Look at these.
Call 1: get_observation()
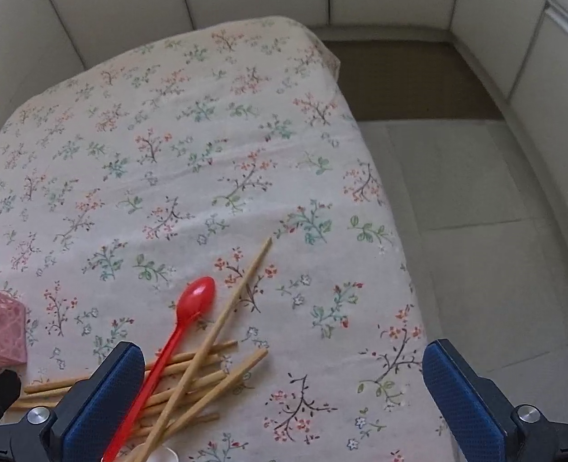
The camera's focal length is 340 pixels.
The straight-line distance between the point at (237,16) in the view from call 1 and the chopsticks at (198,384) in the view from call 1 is 37 in.
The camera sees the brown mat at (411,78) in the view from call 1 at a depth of 33 in.
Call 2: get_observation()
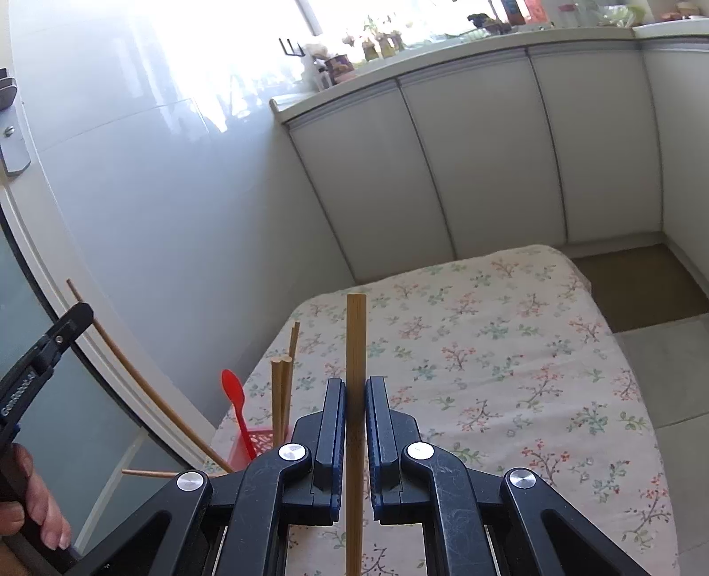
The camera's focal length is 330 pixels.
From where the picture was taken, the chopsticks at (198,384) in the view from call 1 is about 9 in away.
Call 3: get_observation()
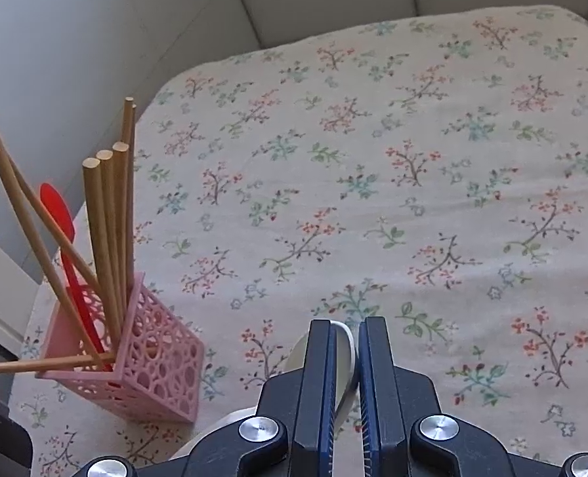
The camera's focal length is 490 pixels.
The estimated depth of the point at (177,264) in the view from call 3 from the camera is 18 in.
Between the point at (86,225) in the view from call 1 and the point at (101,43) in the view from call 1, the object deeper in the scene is the point at (101,43) in the view from call 1.
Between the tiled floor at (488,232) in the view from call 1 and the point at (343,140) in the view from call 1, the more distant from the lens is the tiled floor at (488,232) in the view from call 1.
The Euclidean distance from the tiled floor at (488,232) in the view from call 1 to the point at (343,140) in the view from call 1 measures 18 in.
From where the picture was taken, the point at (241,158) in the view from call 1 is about 14 in away.
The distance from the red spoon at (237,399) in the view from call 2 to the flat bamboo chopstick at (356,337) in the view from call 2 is 11 in.
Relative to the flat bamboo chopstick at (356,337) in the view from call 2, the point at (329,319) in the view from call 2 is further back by 22 in.
